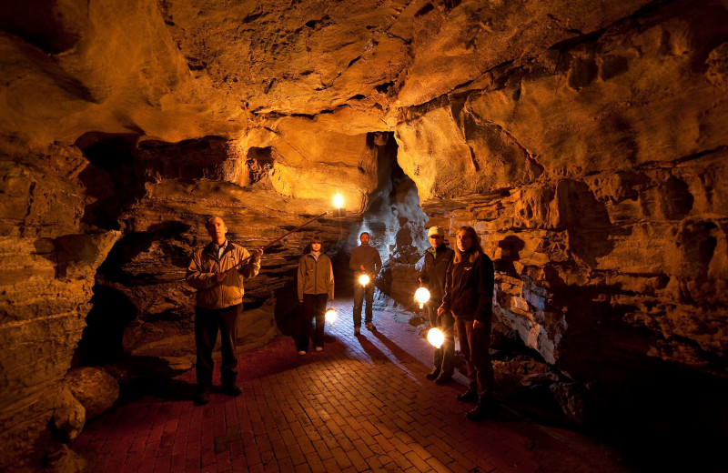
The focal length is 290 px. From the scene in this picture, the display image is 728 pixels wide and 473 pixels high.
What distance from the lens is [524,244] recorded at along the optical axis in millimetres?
4117

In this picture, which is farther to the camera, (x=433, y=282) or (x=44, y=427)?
(x=433, y=282)

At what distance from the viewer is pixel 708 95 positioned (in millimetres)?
2475

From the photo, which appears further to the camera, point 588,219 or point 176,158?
point 176,158

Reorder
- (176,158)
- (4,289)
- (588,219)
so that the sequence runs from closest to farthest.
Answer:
(4,289), (588,219), (176,158)

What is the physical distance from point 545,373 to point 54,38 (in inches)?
254

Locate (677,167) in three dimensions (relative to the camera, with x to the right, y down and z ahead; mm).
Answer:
(2968, -650, 2793)

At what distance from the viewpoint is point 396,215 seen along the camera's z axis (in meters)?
12.2

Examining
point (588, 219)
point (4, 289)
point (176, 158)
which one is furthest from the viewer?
point (176, 158)

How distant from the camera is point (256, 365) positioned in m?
5.25

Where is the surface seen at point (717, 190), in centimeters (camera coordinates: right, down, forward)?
(305, -40, 255)

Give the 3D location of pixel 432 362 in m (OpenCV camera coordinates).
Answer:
(1.23, 2.26, 5.29)

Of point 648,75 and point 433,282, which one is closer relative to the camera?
point 648,75

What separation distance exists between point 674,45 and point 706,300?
7.28ft

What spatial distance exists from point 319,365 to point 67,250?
12.4 feet

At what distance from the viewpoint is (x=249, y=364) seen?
208 inches

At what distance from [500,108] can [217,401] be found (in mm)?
5312

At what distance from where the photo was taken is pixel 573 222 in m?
3.47

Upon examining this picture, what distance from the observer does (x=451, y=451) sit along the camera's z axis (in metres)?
3.04

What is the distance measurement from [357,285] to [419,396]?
121 inches

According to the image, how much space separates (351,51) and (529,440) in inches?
183

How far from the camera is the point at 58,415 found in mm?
2938

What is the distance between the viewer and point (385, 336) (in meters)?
6.77
